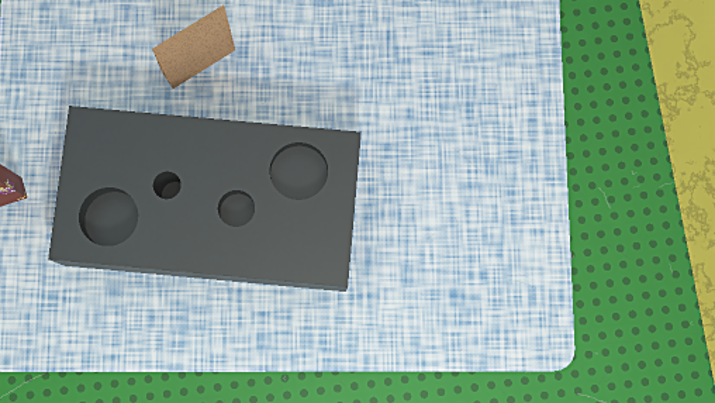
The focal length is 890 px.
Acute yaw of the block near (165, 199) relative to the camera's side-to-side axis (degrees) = 5
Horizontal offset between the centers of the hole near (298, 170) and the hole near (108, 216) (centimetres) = 12.7
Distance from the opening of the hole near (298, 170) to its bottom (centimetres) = 1.0
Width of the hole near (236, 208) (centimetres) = 2.4
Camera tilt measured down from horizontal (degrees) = 79
